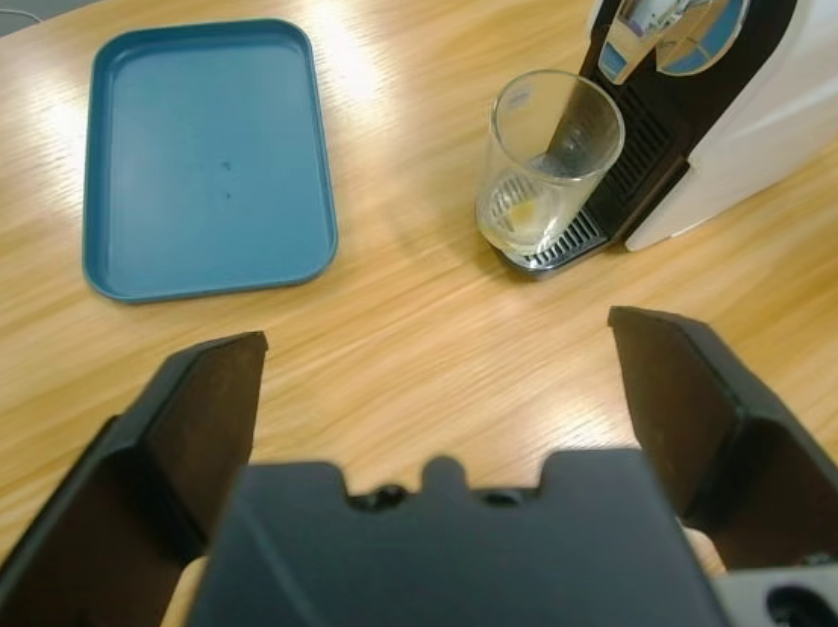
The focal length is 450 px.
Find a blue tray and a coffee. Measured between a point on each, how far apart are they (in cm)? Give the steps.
Blue tray: pixel (211, 156), depth ≈ 33.5 cm
Coffee: pixel (520, 215), depth ≈ 26.5 cm
Gap across the image ≈ 22.7 cm
Depth gap = 33.5 - 26.5 = 7.0 cm
Total distance = √(gap across the image² + depth gap²) = √(22.7² + 7.0²) = 23.8 cm
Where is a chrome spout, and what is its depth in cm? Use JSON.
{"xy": [664, 11], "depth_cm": 17.9}
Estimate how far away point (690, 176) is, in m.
0.251
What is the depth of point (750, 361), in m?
0.324
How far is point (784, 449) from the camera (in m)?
0.070
